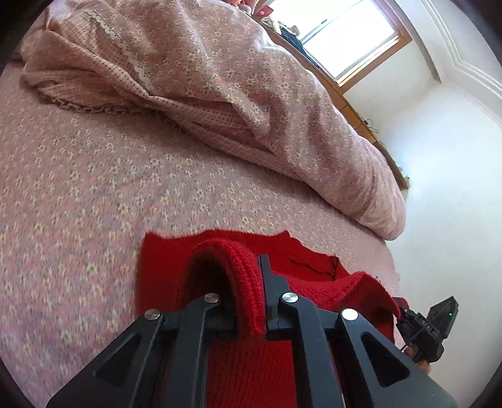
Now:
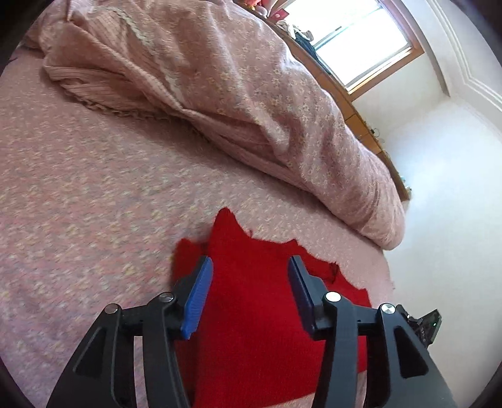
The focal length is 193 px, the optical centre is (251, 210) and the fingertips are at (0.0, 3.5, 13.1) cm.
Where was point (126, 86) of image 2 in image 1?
[97, 82]
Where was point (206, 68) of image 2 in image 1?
[173, 52]
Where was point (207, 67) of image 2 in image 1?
[174, 51]
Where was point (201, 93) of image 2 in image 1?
[169, 77]
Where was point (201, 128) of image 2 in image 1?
[175, 117]
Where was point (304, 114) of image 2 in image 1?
[284, 91]
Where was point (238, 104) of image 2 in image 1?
[207, 82]
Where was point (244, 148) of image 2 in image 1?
[222, 134]
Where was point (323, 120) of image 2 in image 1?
[306, 98]
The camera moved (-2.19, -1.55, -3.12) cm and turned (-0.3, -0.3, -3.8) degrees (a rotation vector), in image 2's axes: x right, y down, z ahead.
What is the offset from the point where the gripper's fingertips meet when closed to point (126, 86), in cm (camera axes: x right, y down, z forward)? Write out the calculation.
Match in image 1: (97, 82)
Lens distortion: too large to triangulate
Depth ≈ 17.7 cm
Right of the camera ≈ -16.7 cm
Down from the camera ≈ -16.6 cm
From the fingertips = (right, down, depth) − fingertips = (-16.7, -16.6, 17.7) − (0.0, 3.5, 13.1) = (-16.7, -20.1, 4.6) cm
Between the fingers? no
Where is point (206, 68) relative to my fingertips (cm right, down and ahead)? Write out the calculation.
Match in image 1: (173, 52)
Lens distortion: too large to triangulate
Depth ≈ 18.7 cm
Right of the camera ≈ -5.5 cm
Down from the camera ≈ -17.6 cm
From the fingertips = (right, down, depth) − fingertips = (-5.5, -17.6, 18.7) − (0.0, 3.5, 13.1) = (-5.5, -21.1, 5.6) cm
Between the fingers? no
